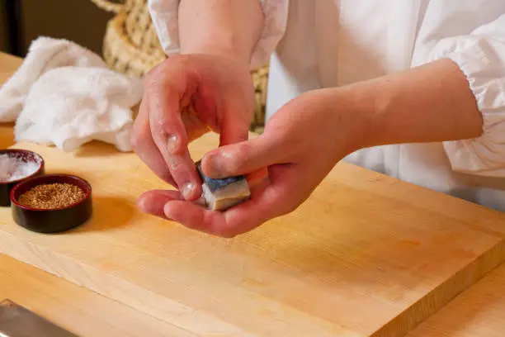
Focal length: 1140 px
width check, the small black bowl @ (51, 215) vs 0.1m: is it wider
No
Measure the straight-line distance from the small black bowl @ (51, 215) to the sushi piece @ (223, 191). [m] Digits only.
0.163
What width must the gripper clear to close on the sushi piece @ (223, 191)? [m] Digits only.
0.026
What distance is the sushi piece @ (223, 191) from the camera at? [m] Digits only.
0.920
